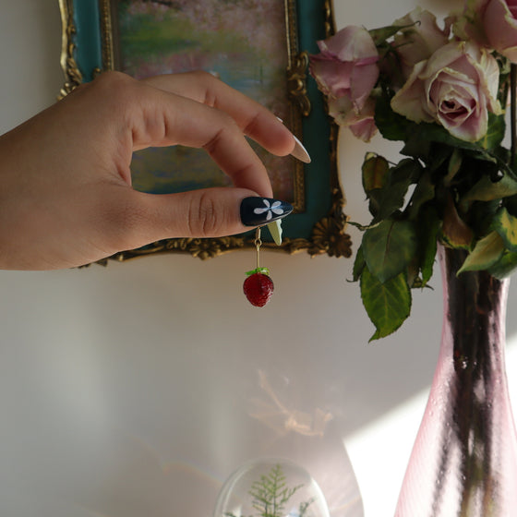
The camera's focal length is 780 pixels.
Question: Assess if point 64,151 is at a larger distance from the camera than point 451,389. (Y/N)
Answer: N

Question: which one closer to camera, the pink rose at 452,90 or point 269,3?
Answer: pink rose at 452,90

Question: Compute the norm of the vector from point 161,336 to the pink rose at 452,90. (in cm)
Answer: 28.2

